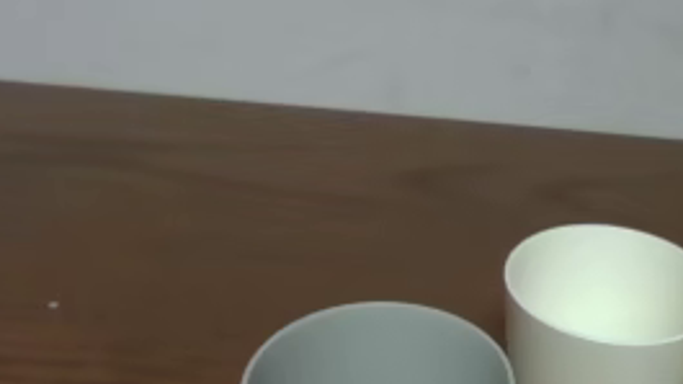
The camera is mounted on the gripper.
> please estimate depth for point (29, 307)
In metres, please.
It's roughly 0.422 metres from the lens.
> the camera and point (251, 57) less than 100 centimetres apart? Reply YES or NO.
YES
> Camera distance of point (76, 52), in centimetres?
65.0 centimetres.
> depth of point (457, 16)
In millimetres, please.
The camera is 579 millimetres from point (457, 16).
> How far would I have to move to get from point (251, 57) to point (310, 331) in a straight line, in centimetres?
It comes to 38.3 centimetres.
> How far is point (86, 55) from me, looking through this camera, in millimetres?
It's 649 millimetres away.
